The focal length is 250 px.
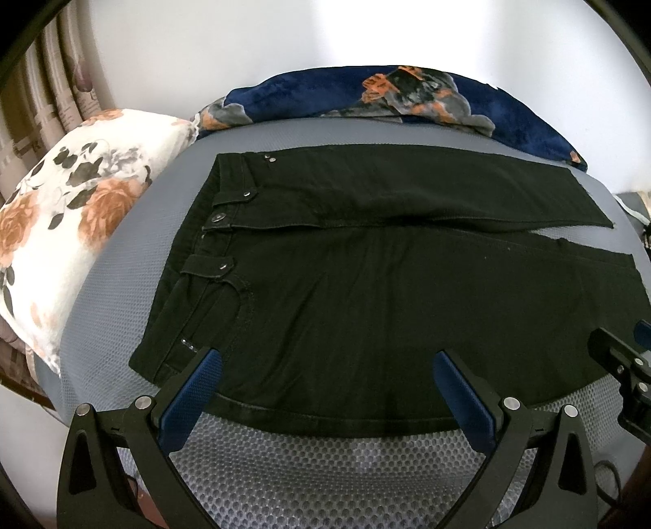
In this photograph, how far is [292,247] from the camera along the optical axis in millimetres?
247

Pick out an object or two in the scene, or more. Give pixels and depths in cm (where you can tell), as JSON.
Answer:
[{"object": "floral pillow", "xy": [73, 219]}, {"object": "dark blue blanket", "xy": [407, 98], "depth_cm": 38.5}, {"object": "grey mesh mattress", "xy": [309, 471]}]

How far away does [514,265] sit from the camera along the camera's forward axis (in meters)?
0.21

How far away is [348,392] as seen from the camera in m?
0.17

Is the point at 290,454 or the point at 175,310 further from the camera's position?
the point at 175,310

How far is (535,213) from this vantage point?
25.8 cm

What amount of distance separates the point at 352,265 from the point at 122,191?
448 mm

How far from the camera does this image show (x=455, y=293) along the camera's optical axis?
204 mm

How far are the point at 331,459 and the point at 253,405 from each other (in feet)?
0.23

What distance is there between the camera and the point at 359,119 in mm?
443

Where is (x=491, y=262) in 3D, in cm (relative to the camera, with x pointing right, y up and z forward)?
(17.2, 1.2, 21.9)

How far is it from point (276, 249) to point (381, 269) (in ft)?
0.34

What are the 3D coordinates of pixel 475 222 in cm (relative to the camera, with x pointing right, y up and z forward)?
(17.2, 5.9, 24.7)

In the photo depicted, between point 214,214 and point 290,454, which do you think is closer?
point 290,454

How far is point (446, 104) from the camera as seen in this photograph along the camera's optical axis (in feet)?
1.19

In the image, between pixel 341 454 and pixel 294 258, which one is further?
pixel 294 258

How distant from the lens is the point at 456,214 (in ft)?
0.81

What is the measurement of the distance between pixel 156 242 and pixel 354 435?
1.082 feet
